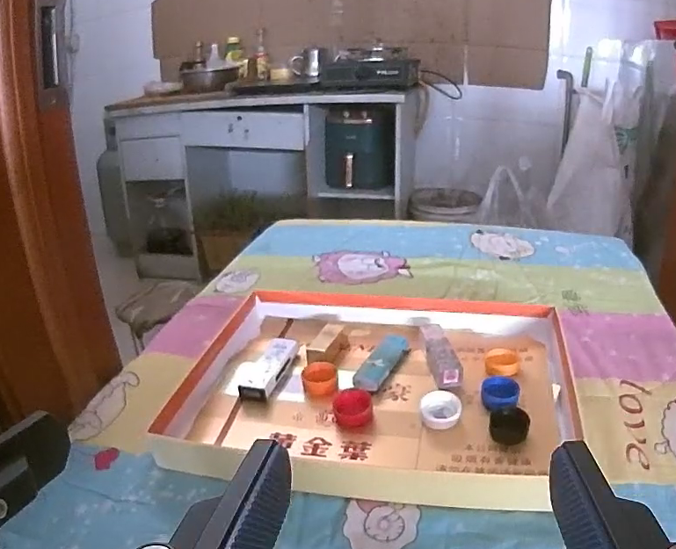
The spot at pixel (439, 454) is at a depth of 361mm.
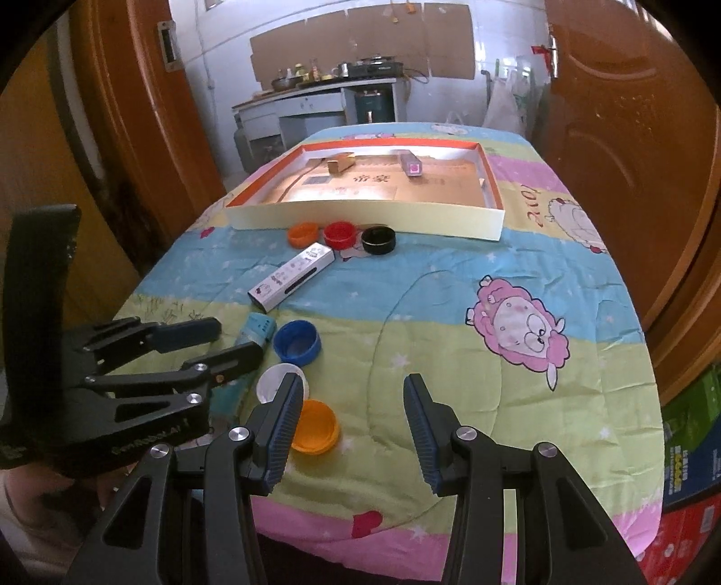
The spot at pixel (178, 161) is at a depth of 304mm.
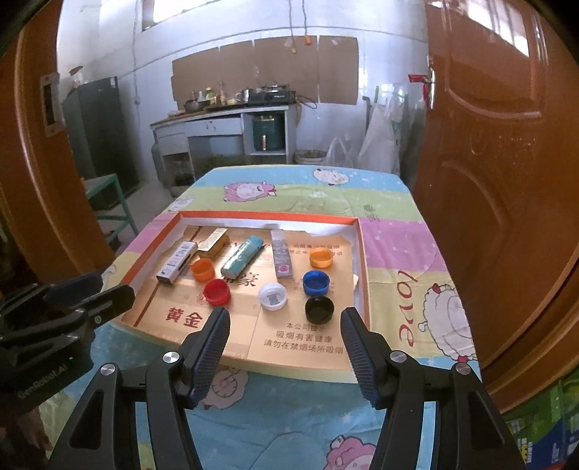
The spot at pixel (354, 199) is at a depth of 455mm.
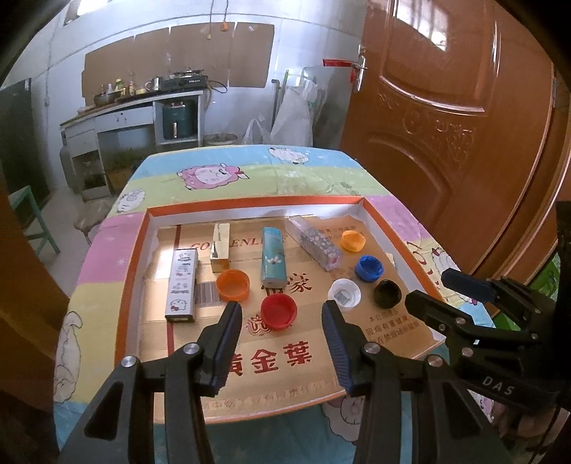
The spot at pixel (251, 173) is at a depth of 387mm.
